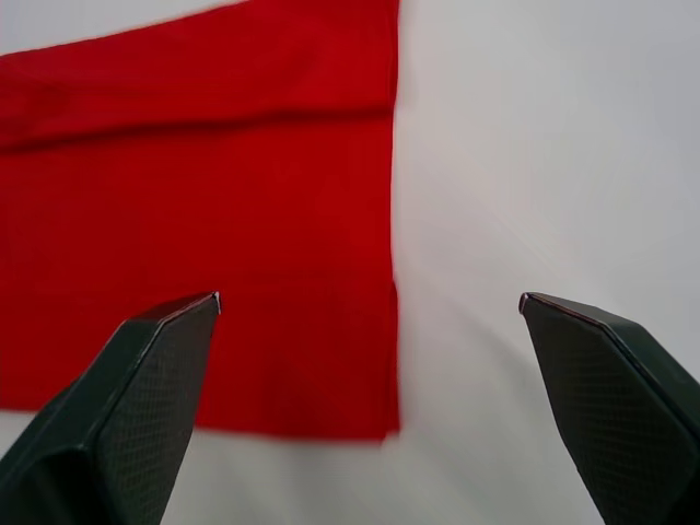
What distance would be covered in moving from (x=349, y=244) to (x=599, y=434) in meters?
0.106

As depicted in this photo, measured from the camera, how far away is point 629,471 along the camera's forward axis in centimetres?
6.5

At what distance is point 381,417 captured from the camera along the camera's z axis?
13.5 cm

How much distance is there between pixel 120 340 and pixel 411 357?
0.093 metres

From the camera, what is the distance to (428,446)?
12.4cm

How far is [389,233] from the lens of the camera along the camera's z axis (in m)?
0.159

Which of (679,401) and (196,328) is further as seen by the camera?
(196,328)

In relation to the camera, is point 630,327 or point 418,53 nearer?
point 630,327

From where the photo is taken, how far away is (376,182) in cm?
16.9

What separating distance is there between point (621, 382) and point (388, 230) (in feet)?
0.338

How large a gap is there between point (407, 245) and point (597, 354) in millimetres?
88

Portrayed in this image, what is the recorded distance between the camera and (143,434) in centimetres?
6.3

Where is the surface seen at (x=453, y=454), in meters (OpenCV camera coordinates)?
(0.029, 0.055, 0.120)

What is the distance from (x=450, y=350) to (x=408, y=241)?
0.137ft

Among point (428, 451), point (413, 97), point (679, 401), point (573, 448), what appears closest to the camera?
point (679, 401)

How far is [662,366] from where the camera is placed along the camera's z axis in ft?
0.205

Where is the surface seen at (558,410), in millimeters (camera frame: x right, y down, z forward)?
(41, 30, 84)

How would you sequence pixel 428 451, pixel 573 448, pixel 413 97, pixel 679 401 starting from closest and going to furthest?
1. pixel 679 401
2. pixel 573 448
3. pixel 428 451
4. pixel 413 97

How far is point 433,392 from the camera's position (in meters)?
0.131

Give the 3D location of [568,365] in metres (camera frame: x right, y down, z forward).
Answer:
(0.041, 0.020, 0.081)

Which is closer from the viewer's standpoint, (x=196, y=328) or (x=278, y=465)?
(x=196, y=328)

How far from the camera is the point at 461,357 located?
13.2 centimetres

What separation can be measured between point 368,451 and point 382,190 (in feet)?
0.304
